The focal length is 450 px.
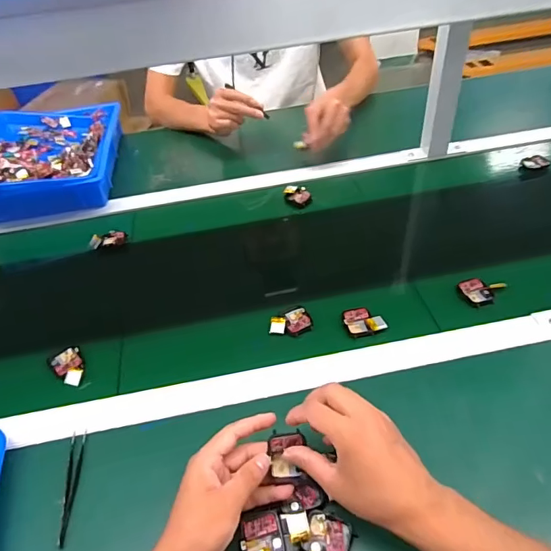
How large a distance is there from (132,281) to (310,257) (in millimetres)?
532

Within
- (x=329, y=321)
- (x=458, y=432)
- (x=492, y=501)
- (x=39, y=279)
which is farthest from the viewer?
(x=39, y=279)

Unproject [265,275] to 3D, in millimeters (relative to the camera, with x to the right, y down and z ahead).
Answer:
(-28, -1, 1268)

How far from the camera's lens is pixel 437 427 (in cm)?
50.0

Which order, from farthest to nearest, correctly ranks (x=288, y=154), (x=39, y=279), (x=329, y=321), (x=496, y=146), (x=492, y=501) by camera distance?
(x=39, y=279) → (x=288, y=154) → (x=496, y=146) → (x=329, y=321) → (x=492, y=501)

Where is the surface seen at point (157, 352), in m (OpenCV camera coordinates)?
(-0.152, 0.099, 0.581)

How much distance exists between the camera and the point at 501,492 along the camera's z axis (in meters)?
0.433

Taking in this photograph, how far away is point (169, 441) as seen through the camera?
1.656 feet

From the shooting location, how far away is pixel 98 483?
0.468 meters

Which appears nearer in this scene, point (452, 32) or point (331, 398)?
point (331, 398)

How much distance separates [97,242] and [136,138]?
1.263 ft

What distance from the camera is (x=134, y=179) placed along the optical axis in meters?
0.879

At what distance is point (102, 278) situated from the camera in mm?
1313

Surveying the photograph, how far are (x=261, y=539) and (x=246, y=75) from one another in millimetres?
952

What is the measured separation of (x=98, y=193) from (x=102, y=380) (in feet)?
1.254

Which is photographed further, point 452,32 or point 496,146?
point 496,146

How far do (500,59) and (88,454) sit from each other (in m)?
2.784

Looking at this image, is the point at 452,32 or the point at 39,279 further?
the point at 39,279

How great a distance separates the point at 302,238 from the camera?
1318 millimetres

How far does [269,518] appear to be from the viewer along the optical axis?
419 mm

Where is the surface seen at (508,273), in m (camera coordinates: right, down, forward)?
(0.317, -0.003, 0.616)

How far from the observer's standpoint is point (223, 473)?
410 mm

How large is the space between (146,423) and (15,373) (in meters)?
0.658
